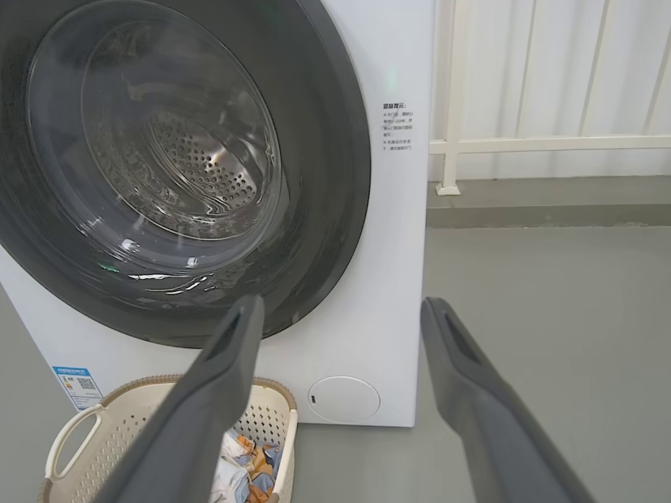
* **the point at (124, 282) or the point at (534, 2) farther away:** the point at (534, 2)
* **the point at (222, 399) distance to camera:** 8.0 centimetres
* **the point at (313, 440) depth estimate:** 62.1 centimetres
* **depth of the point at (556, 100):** 114.9 centimetres
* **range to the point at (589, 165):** 130.7 centimetres
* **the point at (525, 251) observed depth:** 108.5 centimetres
